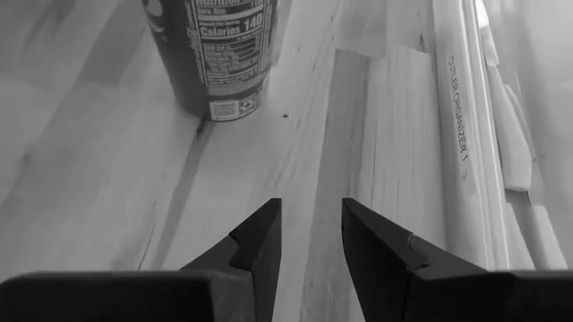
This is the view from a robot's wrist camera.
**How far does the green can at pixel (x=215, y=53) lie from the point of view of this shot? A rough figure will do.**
About 13 centimetres.

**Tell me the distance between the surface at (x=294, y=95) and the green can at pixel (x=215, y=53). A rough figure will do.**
About 9 centimetres.

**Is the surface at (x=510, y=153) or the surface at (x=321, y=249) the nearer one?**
The surface at (x=321, y=249).

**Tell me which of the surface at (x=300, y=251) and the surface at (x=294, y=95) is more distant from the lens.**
The surface at (x=294, y=95).

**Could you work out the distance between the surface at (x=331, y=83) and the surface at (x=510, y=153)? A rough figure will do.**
About 14 centimetres.

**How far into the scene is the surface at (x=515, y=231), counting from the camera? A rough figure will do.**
About 19 centimetres.

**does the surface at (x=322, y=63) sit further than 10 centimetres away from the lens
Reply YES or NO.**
YES.

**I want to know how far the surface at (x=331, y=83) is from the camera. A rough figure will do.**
About 23 centimetres.

